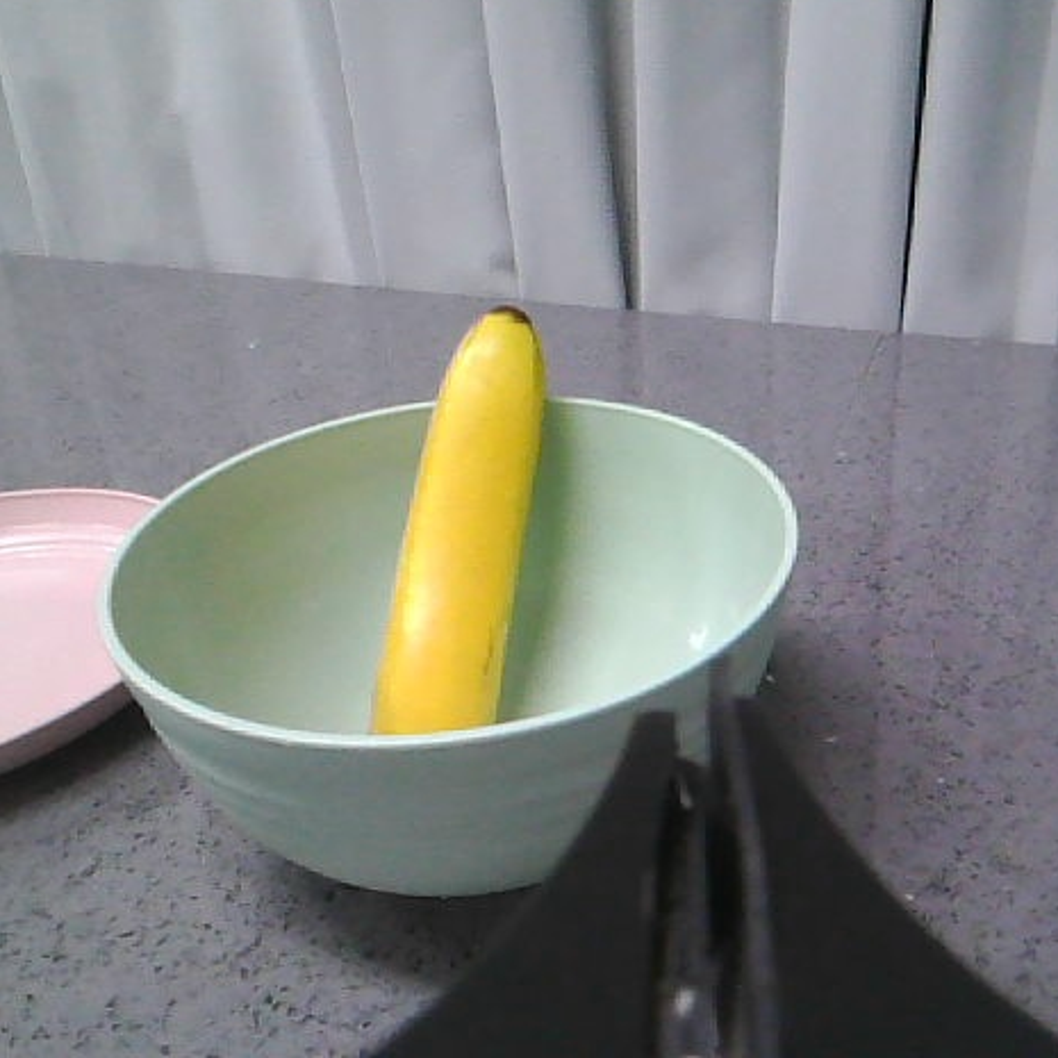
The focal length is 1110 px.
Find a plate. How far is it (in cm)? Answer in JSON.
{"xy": [37, 672], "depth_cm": 42.8}
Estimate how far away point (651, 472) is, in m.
0.402
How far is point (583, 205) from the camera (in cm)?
78.9
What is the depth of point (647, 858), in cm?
8.4
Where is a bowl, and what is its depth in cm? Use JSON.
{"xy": [244, 597], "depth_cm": 37.4}
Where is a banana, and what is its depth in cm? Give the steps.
Position in the image: (442, 665)
Edges: (411, 514), (523, 532)
Size in pixels = sqrt((523 - 411)^2 + (532 - 514)^2) = 113 px
True size ≈ 3.7 cm
Distance from the camera = focal length * true size / size in pixels = 1110 * 3.7 / 113 = 36.3 cm
